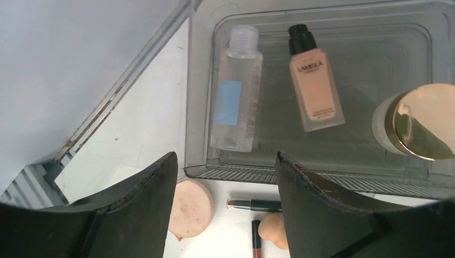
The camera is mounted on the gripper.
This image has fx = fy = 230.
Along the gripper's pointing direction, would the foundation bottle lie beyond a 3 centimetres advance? yes
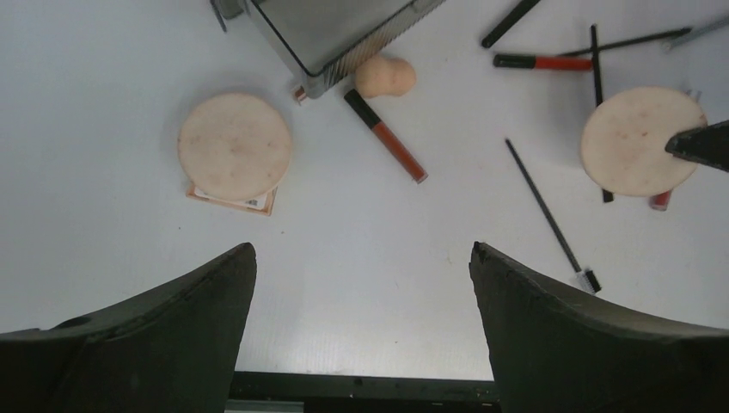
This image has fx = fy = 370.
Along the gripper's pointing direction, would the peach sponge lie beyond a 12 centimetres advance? yes
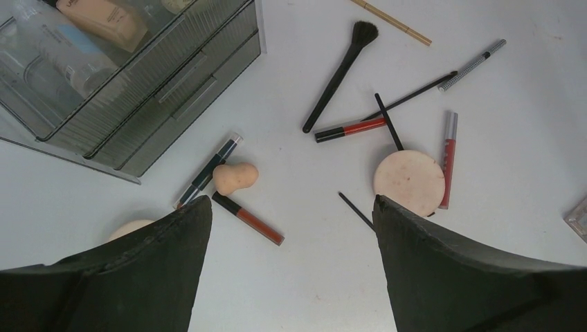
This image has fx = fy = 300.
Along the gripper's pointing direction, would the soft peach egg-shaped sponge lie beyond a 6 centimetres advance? yes
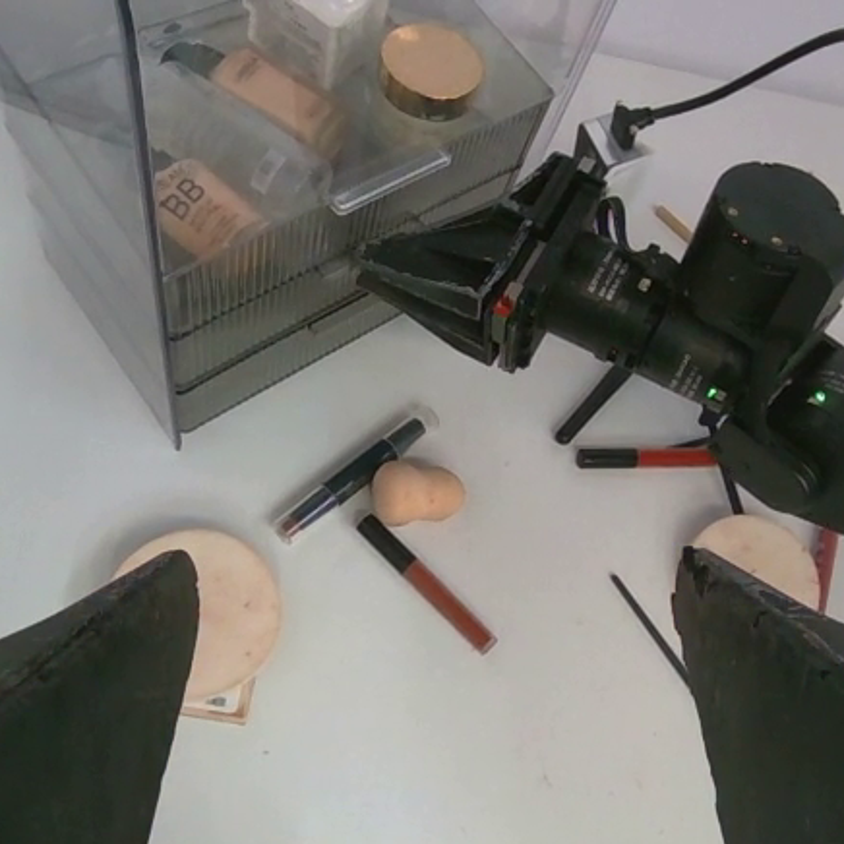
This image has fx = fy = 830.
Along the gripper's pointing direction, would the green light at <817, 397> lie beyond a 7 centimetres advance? yes
